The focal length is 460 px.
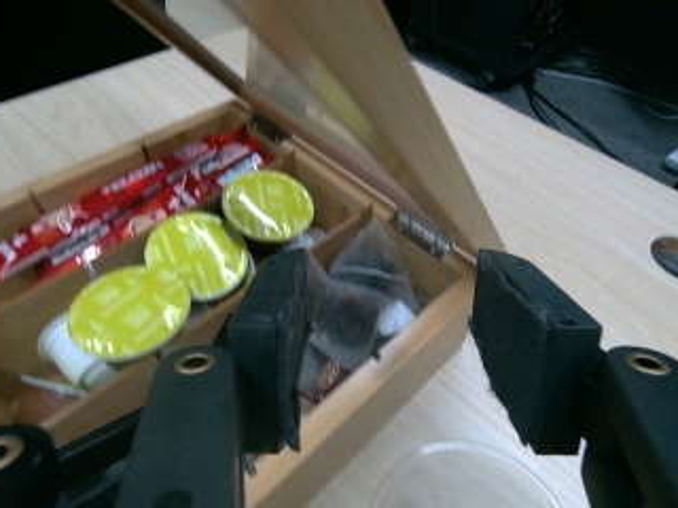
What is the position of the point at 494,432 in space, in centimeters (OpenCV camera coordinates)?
(9.0, 10.3, 26.1)

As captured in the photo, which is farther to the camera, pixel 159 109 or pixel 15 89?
pixel 15 89

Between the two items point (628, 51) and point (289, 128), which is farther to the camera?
point (628, 51)

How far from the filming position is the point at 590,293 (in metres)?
0.331

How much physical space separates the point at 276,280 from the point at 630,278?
34.6 cm

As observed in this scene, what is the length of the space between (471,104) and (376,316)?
1.142ft

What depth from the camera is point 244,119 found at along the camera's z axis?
1.063 ft

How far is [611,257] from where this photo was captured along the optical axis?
1.164ft

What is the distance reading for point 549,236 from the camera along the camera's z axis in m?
0.367

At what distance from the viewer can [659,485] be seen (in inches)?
1.88

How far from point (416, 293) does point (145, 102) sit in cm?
35.9

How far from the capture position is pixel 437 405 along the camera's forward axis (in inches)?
10.67

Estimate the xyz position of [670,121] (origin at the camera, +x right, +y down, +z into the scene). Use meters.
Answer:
(1.251, -0.500, 1.690)

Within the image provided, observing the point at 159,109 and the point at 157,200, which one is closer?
the point at 157,200

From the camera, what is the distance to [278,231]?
0.852ft

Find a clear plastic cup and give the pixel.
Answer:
(479, 477)

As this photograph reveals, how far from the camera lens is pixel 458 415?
0.876 ft

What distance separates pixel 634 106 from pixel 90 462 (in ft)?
7.034
